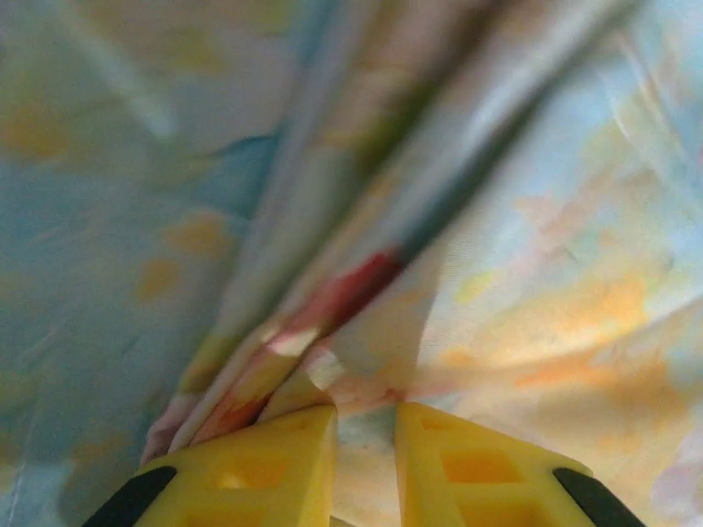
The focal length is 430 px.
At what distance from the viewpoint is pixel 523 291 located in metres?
0.091

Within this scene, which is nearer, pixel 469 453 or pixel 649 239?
pixel 469 453

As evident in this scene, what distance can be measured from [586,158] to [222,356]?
0.081 meters

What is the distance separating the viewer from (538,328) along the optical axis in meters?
0.094

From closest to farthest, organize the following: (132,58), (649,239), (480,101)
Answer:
1. (132,58)
2. (480,101)
3. (649,239)

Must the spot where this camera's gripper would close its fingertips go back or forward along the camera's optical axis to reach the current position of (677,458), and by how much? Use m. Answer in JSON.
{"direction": "forward", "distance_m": 0.021}

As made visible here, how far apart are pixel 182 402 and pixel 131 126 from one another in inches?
1.99

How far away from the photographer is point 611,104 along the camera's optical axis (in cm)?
8.4

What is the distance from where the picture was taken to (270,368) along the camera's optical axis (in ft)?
0.267

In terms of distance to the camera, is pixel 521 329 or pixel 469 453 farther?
pixel 521 329

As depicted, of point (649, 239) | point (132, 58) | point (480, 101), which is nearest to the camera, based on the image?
point (132, 58)

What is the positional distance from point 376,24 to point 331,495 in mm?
90

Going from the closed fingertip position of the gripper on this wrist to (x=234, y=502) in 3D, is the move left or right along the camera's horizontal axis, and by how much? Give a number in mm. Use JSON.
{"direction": "left", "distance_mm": 18}

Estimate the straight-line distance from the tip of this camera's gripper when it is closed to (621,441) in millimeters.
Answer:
68

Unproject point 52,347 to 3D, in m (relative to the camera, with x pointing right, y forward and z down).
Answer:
(-0.048, 0.068, 0.013)

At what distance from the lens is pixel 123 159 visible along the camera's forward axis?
0.193 ft

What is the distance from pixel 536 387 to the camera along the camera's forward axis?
0.331ft

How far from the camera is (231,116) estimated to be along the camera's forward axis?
61 millimetres

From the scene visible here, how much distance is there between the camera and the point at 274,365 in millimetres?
81

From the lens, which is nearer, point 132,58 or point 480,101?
point 132,58

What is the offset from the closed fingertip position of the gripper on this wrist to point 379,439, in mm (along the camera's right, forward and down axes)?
(4, 1, 3)

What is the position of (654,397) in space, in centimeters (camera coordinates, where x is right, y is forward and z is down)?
(7.5, 10.7, 3.4)

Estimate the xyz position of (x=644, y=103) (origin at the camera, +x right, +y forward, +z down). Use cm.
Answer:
(5.9, 8.8, -3.3)

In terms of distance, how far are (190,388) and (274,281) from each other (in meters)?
0.026

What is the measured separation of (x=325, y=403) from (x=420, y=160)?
5.1 centimetres

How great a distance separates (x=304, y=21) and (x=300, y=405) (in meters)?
0.067

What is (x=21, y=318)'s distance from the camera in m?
0.064
